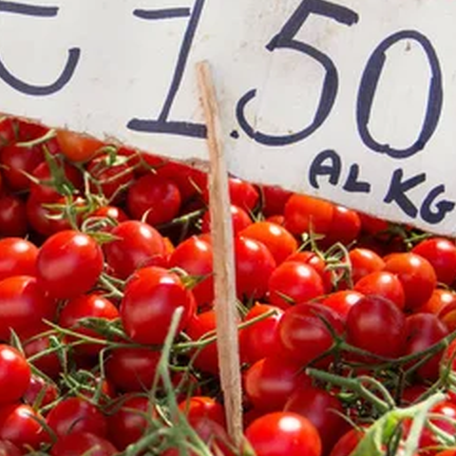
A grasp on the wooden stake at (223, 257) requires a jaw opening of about 0.008 meters.
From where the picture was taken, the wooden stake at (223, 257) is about 0.850 meters away.
